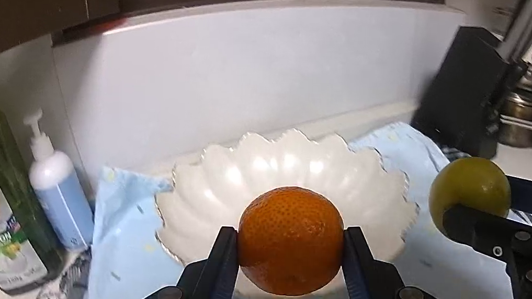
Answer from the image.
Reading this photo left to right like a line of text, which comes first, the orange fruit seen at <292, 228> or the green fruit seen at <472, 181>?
the orange fruit
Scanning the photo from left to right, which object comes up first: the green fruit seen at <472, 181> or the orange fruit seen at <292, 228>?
the orange fruit
